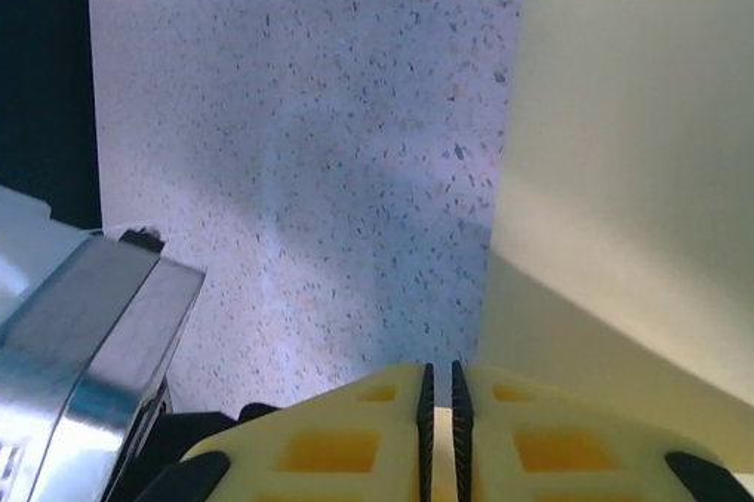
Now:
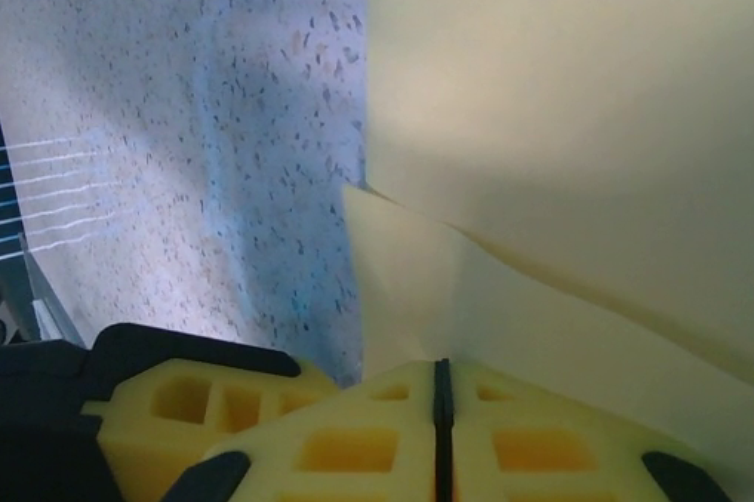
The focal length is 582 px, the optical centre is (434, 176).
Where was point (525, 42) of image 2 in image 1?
[603, 211]
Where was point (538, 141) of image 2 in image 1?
[611, 268]
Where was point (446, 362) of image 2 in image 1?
on the gripper
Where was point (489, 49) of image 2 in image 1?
[581, 212]
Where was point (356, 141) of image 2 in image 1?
[482, 257]
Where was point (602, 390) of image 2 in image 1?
[651, 418]
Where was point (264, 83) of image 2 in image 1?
[407, 211]
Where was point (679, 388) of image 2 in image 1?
[696, 414]
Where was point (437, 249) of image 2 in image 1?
[541, 331]
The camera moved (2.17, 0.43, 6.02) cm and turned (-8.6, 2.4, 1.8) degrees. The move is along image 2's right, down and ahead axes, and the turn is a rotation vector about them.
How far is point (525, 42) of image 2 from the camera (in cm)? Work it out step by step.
Match in image 1: (603, 211)
Lens distortion: small
Without the rotation = (603, 211) rotated by (8.6, -2.4, -1.8) degrees = (577, 119)
Parallax in y = 119 - 42 = 77 px
Pixels from centre = 119 - 176 = -57 px
Depth = (focal length × move down - pixels from centre × move ahead) / parallax = (582 × 0.43 - (-57) × 6.02) / 77 = (250.26 - (-343.14)) / 77 = 593.4 / 77 = 7.7 cm
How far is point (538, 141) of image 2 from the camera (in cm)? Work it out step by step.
Match in image 1: (611, 268)
Lens distortion: small
Without the rotation = (611, 268) rotated by (8.6, -2.4, -1.8) degrees = (584, 174)
Parallax in x = 584 - 538 = 46 px
Pixels from centre = 584 - 434 = 150 px
Depth = (focal length × move right - pixels from centre × move ahead) / parallax = (582 × 2.17 - 150 × 6.02) / 46 = (1262.94 - 903) / 46 = 359.94 / 46 = 7.8 cm
